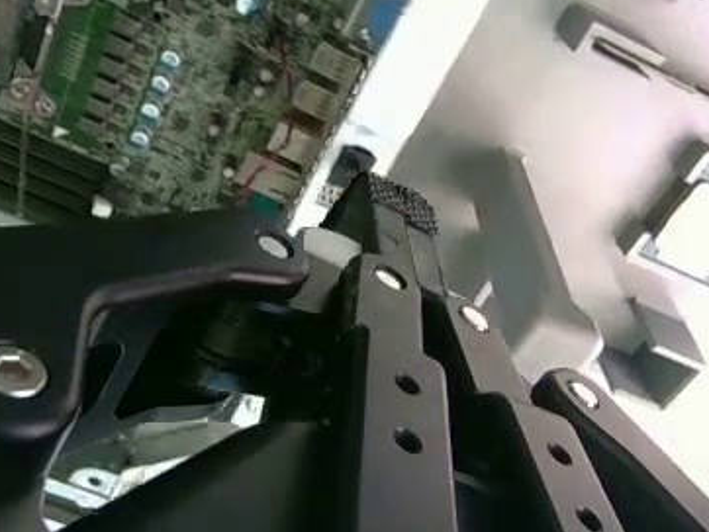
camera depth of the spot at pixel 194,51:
34 centimetres
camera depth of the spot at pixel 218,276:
10 centimetres
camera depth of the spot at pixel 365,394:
9 centimetres
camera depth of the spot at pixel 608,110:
36 centimetres
